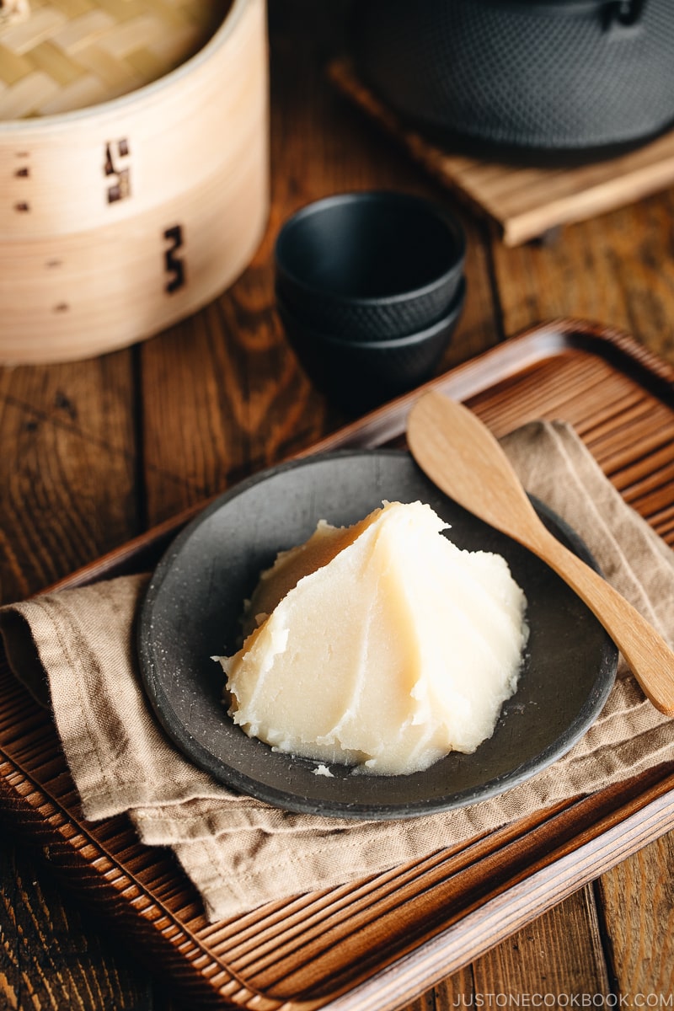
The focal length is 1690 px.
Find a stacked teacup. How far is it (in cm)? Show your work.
Location: (370, 293)
Endpoints: (358, 413), (382, 192)
Size in pixels = sqrt((382 - 358)**2 + (413 - 192)**2) = 222 px
True size ~ 9.1 cm
Distance from the camera = focal length * true size / size in pixels = 1690 * 9.1 / 222 = 69.3 cm
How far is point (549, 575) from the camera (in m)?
0.595
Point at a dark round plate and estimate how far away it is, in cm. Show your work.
Location: (284, 522)
Endpoints: (147, 596), (603, 697)
Size in pixels = sqrt((603 - 147)**2 + (697 - 596)**2) = 467 px
True size ~ 15.9 cm
Distance from the camera = focal length * true size / size in pixels = 1690 * 15.9 / 467 = 57.5 cm
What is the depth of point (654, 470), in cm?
66.4
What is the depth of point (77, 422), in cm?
72.6
